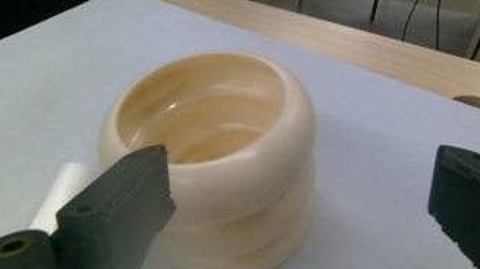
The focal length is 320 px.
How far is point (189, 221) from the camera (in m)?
0.131
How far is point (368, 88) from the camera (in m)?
0.293
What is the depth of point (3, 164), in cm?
26.7
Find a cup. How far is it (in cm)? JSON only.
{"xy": [215, 163], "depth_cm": 12.2}
